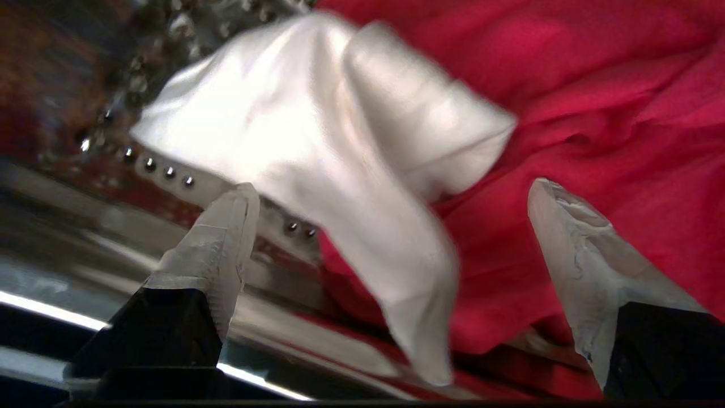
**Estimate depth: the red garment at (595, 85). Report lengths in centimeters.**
About 18.5 cm.

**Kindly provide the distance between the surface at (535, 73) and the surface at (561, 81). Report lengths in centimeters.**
About 1.4 cm.

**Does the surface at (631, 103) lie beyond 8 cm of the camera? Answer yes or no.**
Yes.

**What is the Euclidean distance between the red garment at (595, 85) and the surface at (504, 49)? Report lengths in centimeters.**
About 5.1 cm.

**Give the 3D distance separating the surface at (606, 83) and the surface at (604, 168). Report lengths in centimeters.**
About 4.4 cm.

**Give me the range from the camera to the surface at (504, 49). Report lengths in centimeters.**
About 20.4 cm.

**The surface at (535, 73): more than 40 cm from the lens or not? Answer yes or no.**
No.

